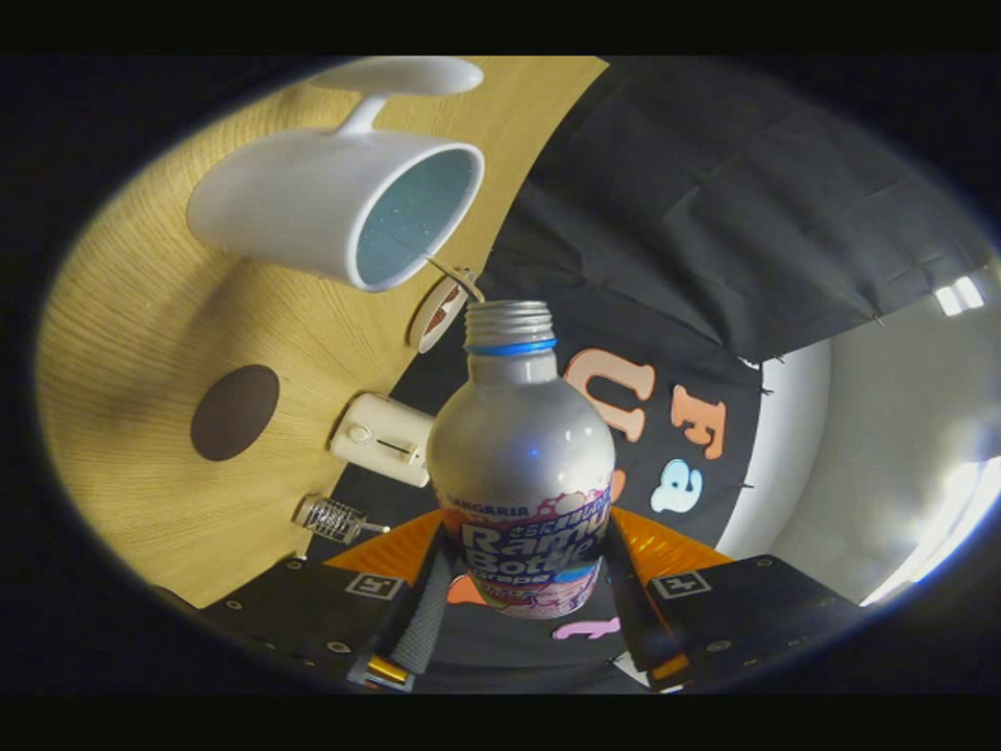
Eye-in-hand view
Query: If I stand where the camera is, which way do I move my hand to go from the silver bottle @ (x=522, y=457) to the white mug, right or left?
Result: Left
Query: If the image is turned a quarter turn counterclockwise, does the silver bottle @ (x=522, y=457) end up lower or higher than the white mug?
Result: Higher
